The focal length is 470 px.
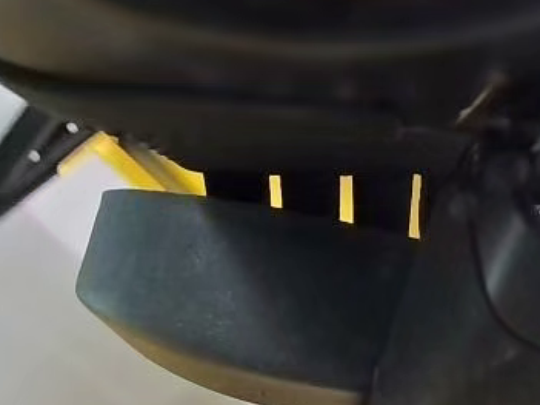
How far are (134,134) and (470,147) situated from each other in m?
0.045

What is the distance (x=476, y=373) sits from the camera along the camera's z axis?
5.7 cm

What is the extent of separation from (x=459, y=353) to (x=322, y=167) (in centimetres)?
3.5

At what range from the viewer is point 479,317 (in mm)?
55

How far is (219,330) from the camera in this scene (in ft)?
0.278

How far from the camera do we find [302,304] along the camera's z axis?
0.268 ft

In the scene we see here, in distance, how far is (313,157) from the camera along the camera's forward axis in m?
0.071

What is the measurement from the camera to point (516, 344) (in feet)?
0.174

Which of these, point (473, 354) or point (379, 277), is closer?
point (473, 354)

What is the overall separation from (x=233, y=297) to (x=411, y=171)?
3.9 centimetres

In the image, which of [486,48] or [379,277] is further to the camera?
[379,277]

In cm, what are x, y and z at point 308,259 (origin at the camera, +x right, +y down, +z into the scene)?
(0.7, 1.0, 8.3)

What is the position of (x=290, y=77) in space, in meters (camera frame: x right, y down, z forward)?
(0.002, -0.014, 0.054)

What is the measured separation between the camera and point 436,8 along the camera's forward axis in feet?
0.153

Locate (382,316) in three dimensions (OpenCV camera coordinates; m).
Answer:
(0.019, 0.020, 0.077)

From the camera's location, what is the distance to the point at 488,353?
0.182 ft

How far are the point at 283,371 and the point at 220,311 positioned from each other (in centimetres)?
1.6

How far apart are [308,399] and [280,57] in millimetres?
60

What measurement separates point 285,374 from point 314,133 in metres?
0.044

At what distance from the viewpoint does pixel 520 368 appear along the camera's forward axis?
53mm
